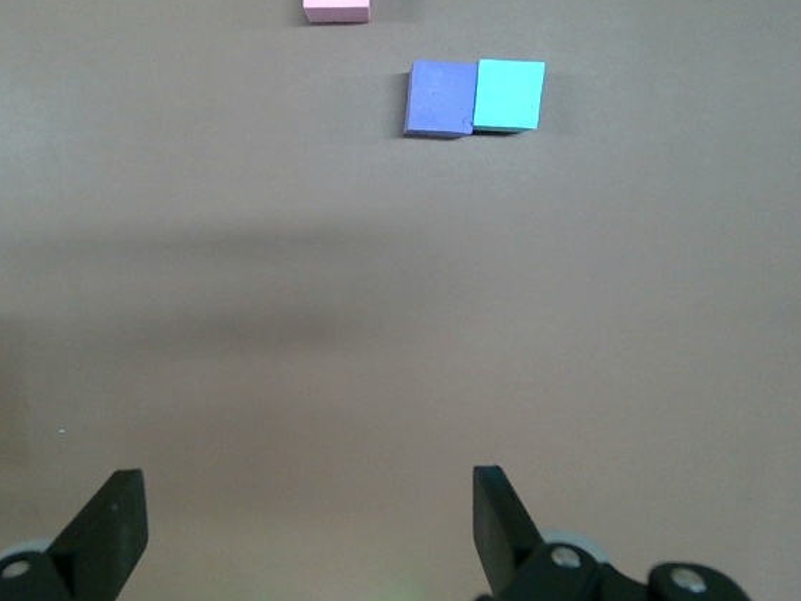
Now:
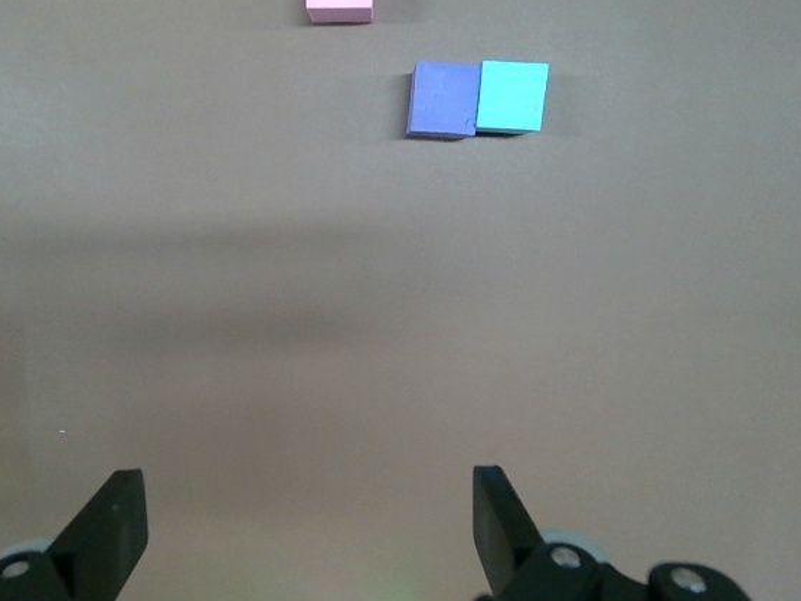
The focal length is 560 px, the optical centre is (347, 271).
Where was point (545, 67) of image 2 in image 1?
[541, 65]
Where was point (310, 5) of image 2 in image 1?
[307, 4]
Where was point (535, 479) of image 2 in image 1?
[533, 477]
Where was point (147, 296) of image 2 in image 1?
[146, 295]
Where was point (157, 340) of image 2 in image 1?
[156, 340]
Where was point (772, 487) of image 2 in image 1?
[770, 484]
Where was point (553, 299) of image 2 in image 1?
[551, 297]
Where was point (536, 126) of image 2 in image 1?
[533, 124]
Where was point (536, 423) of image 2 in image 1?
[534, 420]
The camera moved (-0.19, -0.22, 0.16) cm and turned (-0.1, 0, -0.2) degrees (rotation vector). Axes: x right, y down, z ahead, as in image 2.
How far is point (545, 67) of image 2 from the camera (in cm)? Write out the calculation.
Same point in image 1: (541, 65)
Lens distortion: small
Corrected for the turn = (541, 65) rotated by (0.1, 0, 0.2) degrees = (542, 65)
Parallax in x = 542 - 545 = -3 px, too small to triangulate
Estimated depth ~ 49.0 cm
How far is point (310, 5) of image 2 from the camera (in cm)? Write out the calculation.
Same point in image 1: (307, 4)
Lens distortion: small
Corrected for the turn = (307, 4) rotated by (0.1, 0, 0.2) degrees = (308, 3)
Parallax in x = 308 - 310 = -2 px, too small to triangulate
Estimated depth ~ 49.2 cm
